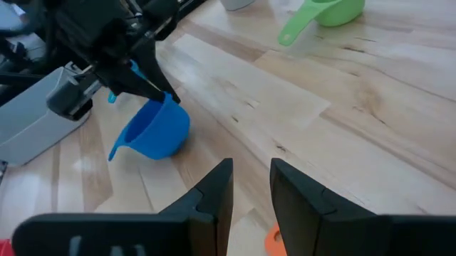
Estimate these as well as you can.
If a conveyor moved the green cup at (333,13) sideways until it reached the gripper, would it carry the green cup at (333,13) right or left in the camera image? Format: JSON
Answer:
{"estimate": "left"}
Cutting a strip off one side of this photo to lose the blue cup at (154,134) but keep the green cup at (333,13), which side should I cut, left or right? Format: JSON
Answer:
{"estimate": "left"}
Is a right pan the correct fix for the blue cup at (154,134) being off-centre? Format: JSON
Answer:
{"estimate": "no"}
